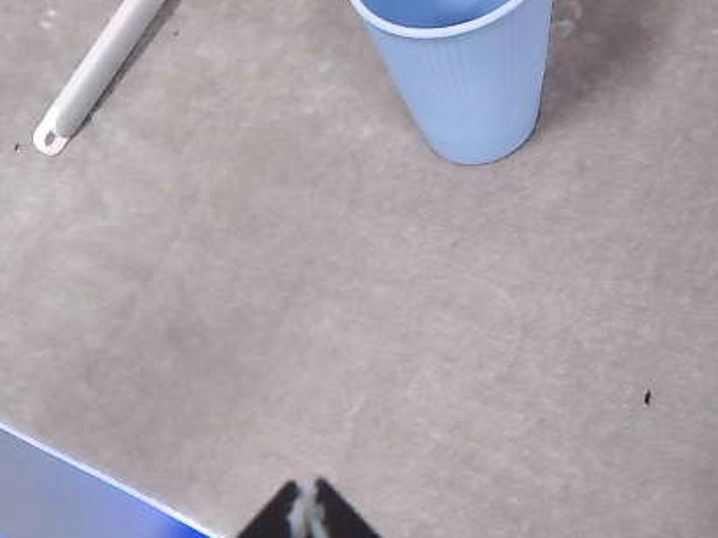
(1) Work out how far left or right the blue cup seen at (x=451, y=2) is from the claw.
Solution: Right: 6.7 cm.
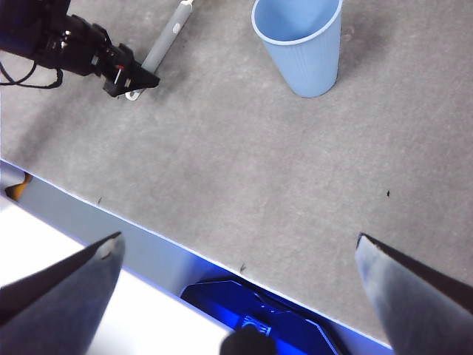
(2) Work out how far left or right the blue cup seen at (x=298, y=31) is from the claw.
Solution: Right: 6.1 cm.
